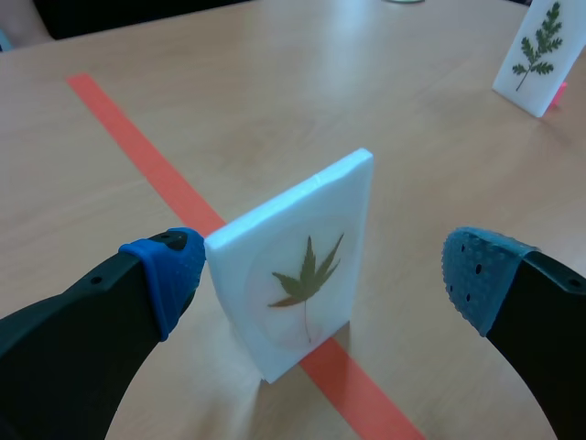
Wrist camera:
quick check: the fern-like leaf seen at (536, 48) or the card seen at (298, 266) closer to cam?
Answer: the card
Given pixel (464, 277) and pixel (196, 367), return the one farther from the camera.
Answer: pixel (196, 367)
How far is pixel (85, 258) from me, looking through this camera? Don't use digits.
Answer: seven inches
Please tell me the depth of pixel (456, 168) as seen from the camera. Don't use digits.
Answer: nine inches
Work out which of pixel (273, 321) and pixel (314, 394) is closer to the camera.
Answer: pixel (273, 321)
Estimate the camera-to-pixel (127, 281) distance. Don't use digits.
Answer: three inches
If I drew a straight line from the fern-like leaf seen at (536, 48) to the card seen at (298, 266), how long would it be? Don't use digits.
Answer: twelve inches
